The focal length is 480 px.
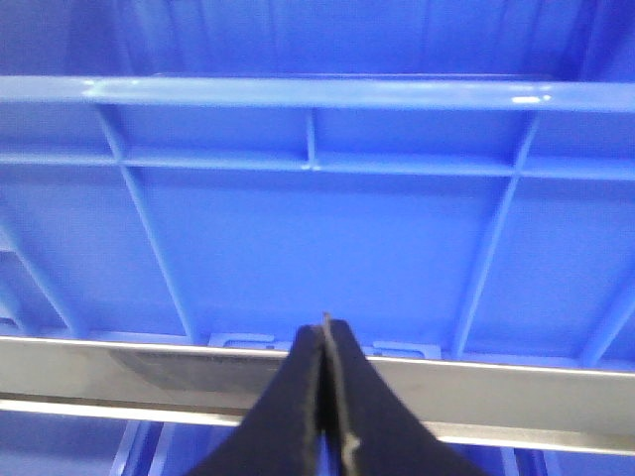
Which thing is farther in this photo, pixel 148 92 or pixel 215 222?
pixel 215 222

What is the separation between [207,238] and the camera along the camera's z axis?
0.22 metres

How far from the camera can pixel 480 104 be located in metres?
0.15

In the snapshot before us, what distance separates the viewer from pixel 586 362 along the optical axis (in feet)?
0.82

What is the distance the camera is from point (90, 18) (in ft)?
1.44

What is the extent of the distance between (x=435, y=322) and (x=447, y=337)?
14mm

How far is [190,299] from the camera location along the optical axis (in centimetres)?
25.4

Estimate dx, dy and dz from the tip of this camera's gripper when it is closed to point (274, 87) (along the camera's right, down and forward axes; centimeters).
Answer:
(-1.6, -7.6, 3.8)

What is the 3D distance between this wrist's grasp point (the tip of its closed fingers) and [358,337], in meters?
0.14

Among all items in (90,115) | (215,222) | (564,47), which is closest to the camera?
(90,115)

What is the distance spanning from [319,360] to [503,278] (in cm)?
15.1

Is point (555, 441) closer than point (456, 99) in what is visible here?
No

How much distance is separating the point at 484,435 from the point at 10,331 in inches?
10.47

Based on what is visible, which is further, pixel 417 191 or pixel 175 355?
pixel 175 355

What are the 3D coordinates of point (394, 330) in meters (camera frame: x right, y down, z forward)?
(0.038, 0.053, 0.253)

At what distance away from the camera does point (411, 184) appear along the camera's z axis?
187 millimetres

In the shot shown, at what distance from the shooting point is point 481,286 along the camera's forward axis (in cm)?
21.9

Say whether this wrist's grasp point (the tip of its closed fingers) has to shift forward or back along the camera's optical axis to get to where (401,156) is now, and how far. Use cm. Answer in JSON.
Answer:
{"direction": "forward", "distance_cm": 5.7}

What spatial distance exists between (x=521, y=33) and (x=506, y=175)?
0.35m

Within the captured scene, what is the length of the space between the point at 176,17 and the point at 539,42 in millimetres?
349

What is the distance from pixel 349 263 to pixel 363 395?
14.2cm

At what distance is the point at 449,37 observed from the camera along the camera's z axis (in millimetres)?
463

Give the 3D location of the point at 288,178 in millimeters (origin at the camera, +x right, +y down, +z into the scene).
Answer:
(-13, -19, 188)

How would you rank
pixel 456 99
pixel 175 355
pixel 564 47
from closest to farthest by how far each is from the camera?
pixel 456 99 → pixel 175 355 → pixel 564 47

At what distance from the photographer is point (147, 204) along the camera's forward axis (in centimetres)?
20.7

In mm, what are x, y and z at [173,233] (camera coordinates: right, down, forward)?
(-67, 3, 219)

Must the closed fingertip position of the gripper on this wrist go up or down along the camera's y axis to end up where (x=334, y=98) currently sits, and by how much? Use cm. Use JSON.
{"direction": "up", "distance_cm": 7.2}
